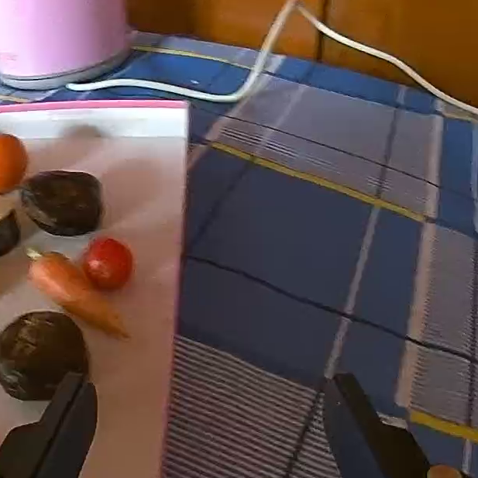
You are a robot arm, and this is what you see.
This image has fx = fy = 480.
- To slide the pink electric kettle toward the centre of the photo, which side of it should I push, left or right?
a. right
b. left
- b
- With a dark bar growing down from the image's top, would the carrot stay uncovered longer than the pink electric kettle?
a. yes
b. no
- a
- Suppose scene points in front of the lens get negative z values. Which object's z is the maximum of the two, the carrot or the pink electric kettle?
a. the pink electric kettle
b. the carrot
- b
